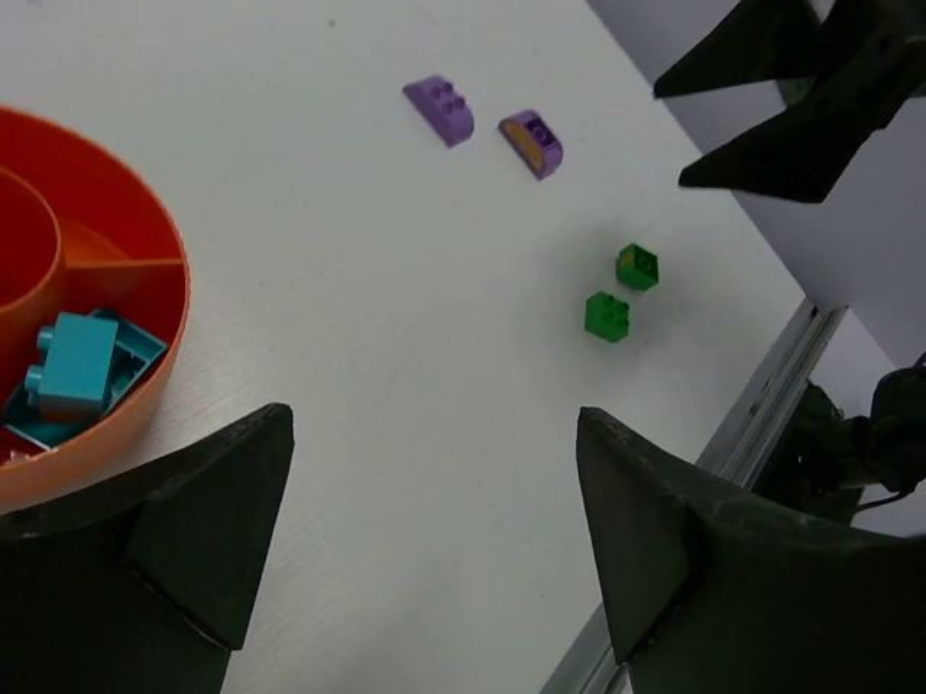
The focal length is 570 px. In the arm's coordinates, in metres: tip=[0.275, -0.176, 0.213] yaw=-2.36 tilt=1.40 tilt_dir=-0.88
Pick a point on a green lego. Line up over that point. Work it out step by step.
Green lego: at (605, 311)
Going straight down, the gripper lands at: (271, 536)
Offset right in the picture ≈ 0.239 m
Offset up in the picture ≈ 0.198 m
Picture right, in the arm's axes = (cos(yaw), sin(yaw)) = (cos(-2.36), sin(-2.36)) = (-0.710, -0.704)
Picture up, in the arm's axes = (-sin(yaw), cos(yaw)) = (0.704, -0.710)
Move = offset right × picture right + offset up × picture up = 0.239 × (-0.710, -0.704) + 0.198 × (0.704, -0.710) = (-0.030, -0.309) m
Goal = tip + move = (0.275, -0.176) + (-0.030, -0.309) = (0.245, -0.485) m
Length of the move = √((-0.030)² + (-0.309)²) = 0.310 m
Lined up already (within 0.02 m)? 0.310 ≥ 0.02, so no
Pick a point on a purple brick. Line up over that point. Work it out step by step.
Purple brick: at (444, 109)
Going straight down, the gripper lands at: (271, 536)
Offset right in the picture ≈ 0.080 m
Offset up in the picture ≈ 0.340 m
Picture right, in the arm's axes = (cos(yaw), sin(yaw)) = (cos(-2.36), sin(-2.36)) = (-0.710, -0.704)
Picture up, in the arm's axes = (-sin(yaw), cos(yaw)) = (0.704, -0.710)
Move = offset right × picture right + offset up × picture up = 0.080 × (-0.710, -0.704) + 0.340 × (0.704, -0.710) = (0.183, -0.298) m
Goal = tip + move = (0.275, -0.176) + (0.183, -0.298) = (0.458, -0.474) m
Length of the move = √(0.183² + (-0.298)²) = 0.350 m
Lined up already (within 0.02 m)? 0.350 ≥ 0.02, so no
